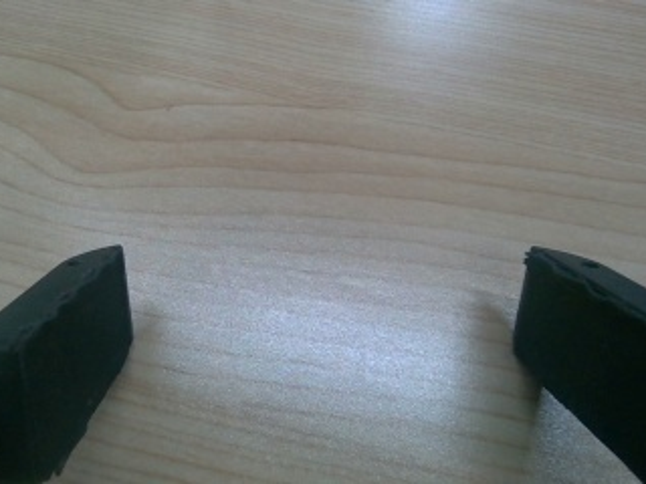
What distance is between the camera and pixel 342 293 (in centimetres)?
10.8

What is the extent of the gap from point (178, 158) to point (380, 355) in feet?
0.251

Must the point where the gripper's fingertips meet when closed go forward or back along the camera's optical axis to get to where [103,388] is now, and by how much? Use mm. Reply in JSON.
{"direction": "back", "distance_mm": 38}

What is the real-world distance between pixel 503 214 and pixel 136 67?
12.0 cm

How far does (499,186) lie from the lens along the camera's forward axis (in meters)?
0.126

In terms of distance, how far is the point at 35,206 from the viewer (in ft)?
0.366

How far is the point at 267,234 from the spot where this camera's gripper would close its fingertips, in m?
0.016

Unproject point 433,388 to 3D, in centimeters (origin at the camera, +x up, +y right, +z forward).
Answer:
(-3.2, 2.4, 9.9)

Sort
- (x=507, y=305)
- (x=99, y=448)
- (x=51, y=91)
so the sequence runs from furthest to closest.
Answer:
(x=51, y=91) → (x=507, y=305) → (x=99, y=448)

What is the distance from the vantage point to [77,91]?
131mm

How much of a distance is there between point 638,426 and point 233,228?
0.289ft

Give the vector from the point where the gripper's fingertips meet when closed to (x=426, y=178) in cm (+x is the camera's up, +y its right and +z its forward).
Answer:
(2.4, 3.0, 1.3)

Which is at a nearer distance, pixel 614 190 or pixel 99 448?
pixel 99 448

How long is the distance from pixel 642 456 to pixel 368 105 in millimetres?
105

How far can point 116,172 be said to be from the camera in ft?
0.389

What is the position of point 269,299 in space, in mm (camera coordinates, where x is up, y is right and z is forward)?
(-14, -13, 105)

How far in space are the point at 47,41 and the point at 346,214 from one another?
0.119 metres

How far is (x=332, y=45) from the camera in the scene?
147 millimetres

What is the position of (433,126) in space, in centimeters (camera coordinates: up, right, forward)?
(3.5, 3.2, 13.4)

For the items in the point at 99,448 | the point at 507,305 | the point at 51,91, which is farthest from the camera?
the point at 51,91

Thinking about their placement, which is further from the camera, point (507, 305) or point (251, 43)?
point (251, 43)

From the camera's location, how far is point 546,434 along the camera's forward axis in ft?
0.318

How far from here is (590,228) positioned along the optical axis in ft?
0.399

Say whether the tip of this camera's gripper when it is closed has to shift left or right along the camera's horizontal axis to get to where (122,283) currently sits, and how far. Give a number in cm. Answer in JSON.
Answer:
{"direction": "left", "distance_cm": 3.7}

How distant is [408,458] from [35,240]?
0.340ft

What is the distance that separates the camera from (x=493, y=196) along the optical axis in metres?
0.124

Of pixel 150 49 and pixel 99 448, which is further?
pixel 150 49
